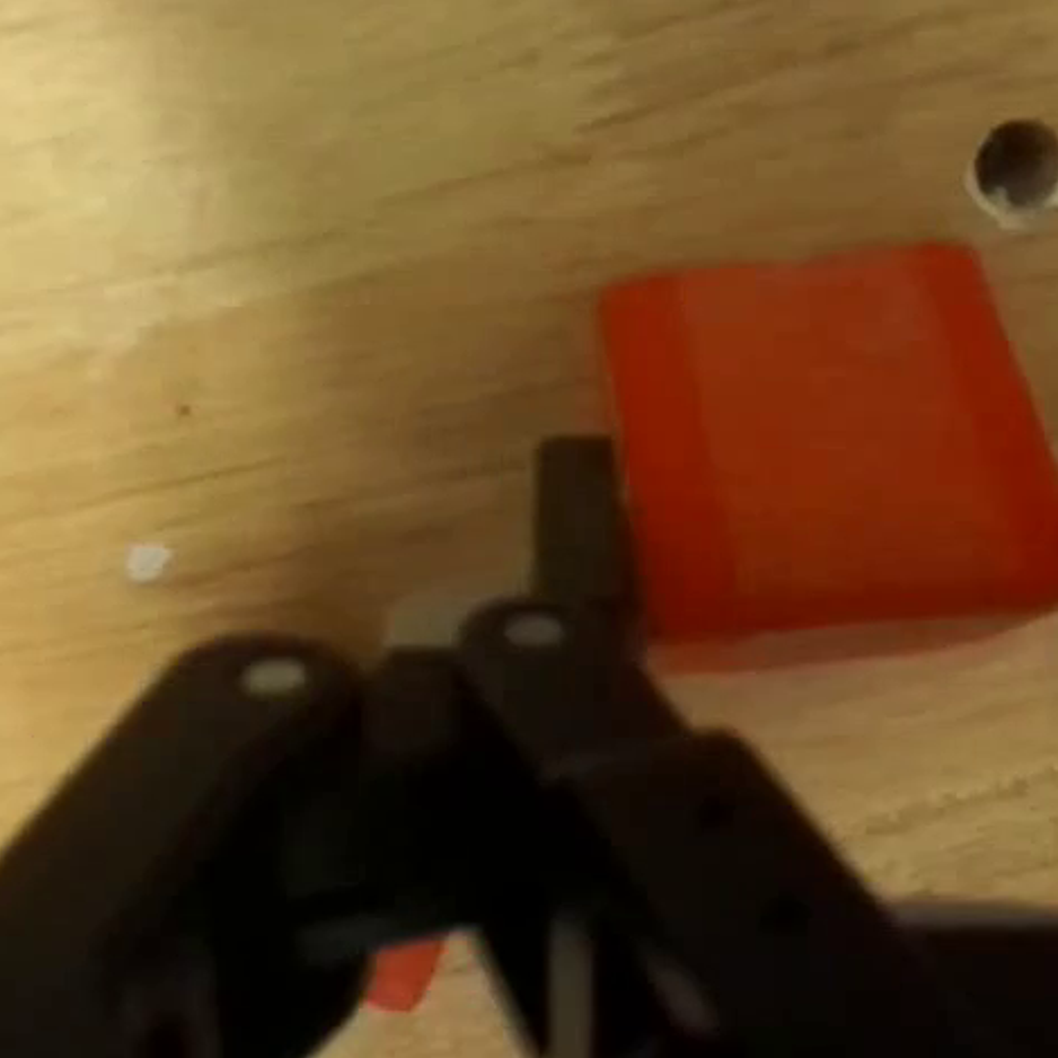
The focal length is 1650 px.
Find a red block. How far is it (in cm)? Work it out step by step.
Pixel: (835, 454)
Edges: (623, 470), (1040, 420)
Size in pixels = sqrt((1040 - 623)**2 + (470 - 420)**2) = 420 px
True size ~ 3.9 cm
Distance from the camera = focal length * true size / size in pixels = 1650 * 3.9 / 420 = 15.3 cm
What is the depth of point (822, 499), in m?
0.150
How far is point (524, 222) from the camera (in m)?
0.171
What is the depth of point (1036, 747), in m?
0.191
